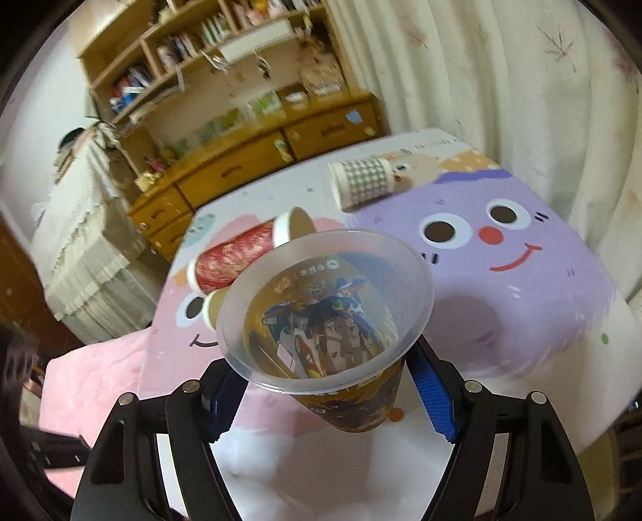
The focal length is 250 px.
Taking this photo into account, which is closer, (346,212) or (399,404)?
(399,404)

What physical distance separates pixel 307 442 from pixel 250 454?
2.53 inches

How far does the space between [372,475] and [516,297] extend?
0.831 ft

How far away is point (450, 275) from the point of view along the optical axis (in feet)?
0.914

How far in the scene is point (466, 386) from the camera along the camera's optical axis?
70mm

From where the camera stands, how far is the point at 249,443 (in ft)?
0.669

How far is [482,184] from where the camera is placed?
14.84 inches

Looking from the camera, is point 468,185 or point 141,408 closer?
point 141,408

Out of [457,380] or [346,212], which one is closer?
[457,380]

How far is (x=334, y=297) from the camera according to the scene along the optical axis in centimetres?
13.6

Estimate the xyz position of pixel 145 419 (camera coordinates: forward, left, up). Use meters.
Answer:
(0.055, 0.060, -0.049)

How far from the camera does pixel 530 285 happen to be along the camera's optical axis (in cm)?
23.3

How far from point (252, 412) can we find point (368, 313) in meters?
0.191

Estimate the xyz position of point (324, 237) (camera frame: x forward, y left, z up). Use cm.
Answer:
(13.5, 0.0, 2.0)

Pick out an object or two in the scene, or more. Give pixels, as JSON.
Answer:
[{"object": "printed cartoon sleeve", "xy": [325, 316]}]

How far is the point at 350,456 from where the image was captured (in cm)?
18.1

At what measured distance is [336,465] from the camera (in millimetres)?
177

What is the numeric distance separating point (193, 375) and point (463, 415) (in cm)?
33.4
